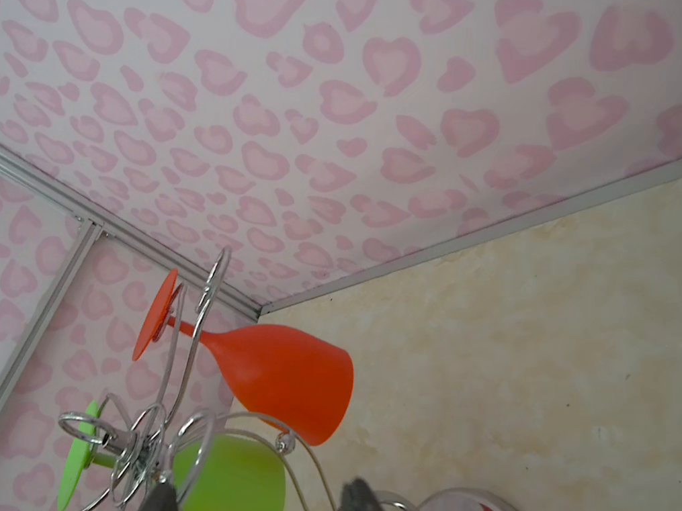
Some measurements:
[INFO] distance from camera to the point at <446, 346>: 22.2 inches.
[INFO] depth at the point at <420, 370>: 22.5 inches.
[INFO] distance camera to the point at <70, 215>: 31.7 inches.
